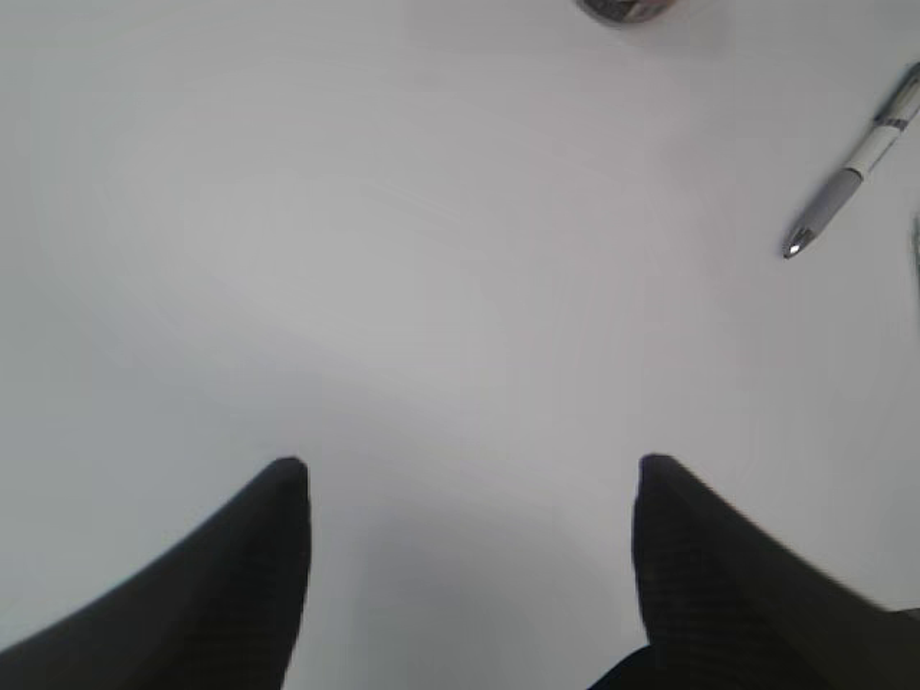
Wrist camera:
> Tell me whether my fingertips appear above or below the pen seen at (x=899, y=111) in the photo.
Below
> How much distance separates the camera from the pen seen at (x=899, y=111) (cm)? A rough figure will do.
34 cm
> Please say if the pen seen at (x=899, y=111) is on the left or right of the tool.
Right
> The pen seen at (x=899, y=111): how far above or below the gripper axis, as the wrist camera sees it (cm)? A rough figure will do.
4 cm up
